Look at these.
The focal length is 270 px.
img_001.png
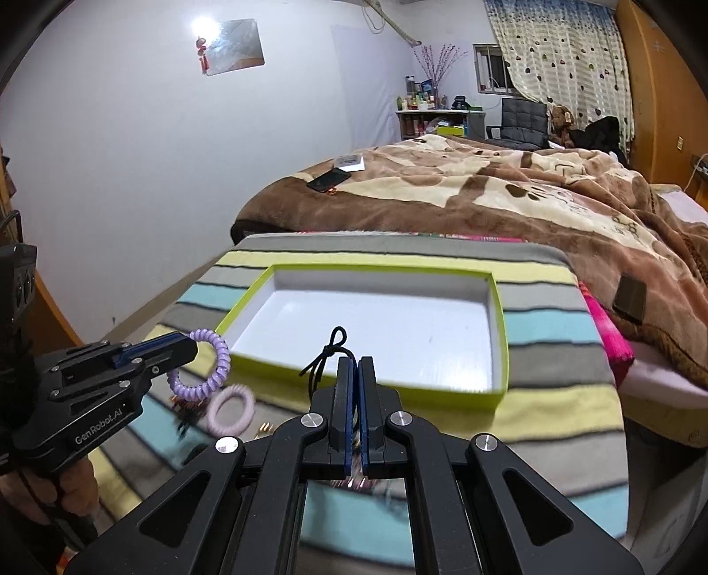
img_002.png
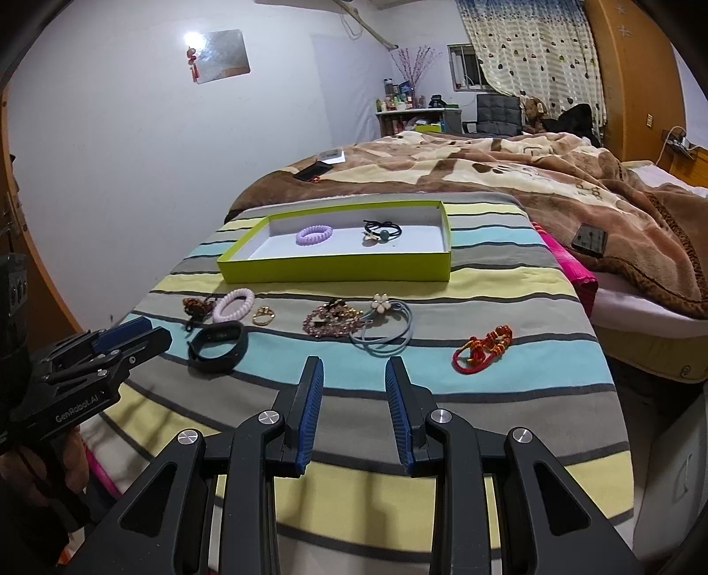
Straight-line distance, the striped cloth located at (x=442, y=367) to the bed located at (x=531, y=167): 102 centimeters.
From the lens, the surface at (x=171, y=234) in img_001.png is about 124 centimeters away.
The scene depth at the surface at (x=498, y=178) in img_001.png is 74 centimeters.
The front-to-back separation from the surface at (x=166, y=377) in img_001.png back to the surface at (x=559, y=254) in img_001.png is 6 centimeters.
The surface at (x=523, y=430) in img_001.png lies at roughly 16 centimeters from the camera.
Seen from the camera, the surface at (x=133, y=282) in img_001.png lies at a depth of 116 centimeters.
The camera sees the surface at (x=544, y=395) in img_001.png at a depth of 18 centimeters.
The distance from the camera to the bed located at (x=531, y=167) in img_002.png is 79 centimeters.
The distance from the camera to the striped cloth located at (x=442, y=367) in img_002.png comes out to 18 centimeters.
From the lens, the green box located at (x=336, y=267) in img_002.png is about 28 centimeters away.
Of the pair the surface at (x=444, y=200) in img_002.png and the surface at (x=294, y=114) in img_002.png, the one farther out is the surface at (x=294, y=114) in img_002.png.
